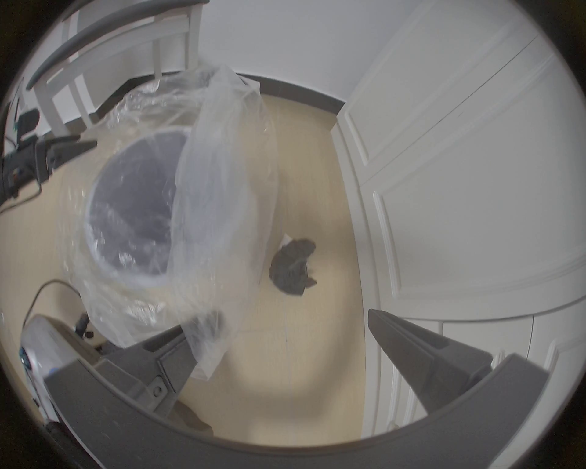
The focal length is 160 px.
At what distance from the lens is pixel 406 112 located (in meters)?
0.28

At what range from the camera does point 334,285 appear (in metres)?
0.45

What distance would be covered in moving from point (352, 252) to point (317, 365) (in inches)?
14.39

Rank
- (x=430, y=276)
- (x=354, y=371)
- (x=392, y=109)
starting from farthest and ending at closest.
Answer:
(x=354, y=371) → (x=392, y=109) → (x=430, y=276)

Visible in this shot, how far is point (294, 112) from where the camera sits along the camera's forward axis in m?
0.65

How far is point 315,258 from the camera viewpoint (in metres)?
0.46

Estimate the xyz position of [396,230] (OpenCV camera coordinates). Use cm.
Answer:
(26.1, -1.2, 35.6)

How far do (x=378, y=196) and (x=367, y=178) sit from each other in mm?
79

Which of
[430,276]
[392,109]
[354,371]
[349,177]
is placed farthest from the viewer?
[349,177]

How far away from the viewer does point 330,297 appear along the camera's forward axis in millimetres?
435

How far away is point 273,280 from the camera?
0.29 meters

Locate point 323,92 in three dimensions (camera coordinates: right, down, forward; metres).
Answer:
(0.160, -0.737, 0.631)

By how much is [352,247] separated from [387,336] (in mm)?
469

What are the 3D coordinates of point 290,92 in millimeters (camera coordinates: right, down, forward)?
(-13, -722, 632)

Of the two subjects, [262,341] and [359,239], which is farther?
[359,239]

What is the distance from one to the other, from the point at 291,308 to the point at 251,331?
0.382 ft

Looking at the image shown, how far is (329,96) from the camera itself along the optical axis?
0.65m

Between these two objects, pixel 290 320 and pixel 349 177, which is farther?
pixel 349 177

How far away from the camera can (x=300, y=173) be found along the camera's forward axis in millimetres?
533

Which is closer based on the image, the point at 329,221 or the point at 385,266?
the point at 385,266

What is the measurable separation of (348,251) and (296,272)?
29.3 centimetres

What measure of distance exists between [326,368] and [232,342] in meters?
0.28

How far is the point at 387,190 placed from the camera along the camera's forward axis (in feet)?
1.25
